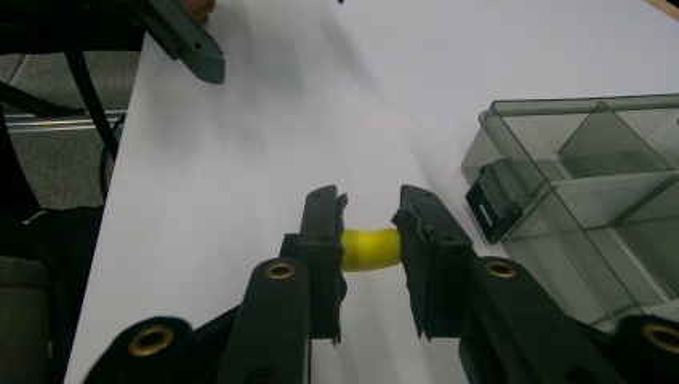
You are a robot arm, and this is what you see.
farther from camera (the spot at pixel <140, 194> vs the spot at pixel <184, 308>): spot at pixel <140, 194>
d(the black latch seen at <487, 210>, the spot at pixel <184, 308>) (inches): 5.2
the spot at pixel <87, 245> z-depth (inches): 9.6
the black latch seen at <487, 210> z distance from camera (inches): 6.1
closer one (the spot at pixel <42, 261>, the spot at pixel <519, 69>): spot at pixel <42, 261>
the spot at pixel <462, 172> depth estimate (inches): 7.5
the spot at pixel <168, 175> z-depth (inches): 6.7
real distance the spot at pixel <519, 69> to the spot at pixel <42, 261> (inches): 13.7
